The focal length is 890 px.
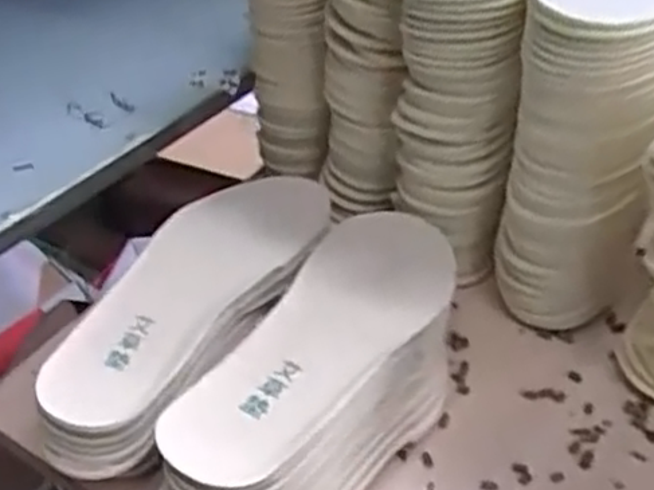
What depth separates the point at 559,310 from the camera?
582 millimetres

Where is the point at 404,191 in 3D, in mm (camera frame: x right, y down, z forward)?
(48, -36, 609)

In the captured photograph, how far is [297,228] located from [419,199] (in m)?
0.088

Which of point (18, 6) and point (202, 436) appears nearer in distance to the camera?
point (202, 436)

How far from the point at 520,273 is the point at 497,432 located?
0.323 ft

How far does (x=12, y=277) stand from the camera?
1301 millimetres

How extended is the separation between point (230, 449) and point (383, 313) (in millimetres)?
124

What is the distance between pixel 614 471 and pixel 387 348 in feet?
0.457

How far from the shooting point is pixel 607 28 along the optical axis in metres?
0.464

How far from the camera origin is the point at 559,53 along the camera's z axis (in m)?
0.476

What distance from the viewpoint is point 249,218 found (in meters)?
0.556

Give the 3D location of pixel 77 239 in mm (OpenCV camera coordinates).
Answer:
(-384, -8, 1327)

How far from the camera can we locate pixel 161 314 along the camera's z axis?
499 mm

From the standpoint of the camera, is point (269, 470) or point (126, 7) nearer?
point (269, 470)

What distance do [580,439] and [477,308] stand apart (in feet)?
0.372

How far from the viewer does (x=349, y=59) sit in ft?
1.907

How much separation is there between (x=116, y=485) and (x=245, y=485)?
111 millimetres

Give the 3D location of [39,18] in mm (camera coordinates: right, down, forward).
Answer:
(-267, -213, 793)

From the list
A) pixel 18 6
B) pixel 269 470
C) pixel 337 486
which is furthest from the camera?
pixel 18 6

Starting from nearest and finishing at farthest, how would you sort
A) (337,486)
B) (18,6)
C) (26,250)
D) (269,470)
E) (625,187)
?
(269,470)
(337,486)
(625,187)
(18,6)
(26,250)

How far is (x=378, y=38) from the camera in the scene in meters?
0.567

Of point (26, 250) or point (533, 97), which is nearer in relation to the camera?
point (533, 97)

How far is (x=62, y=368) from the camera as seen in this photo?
45.6cm
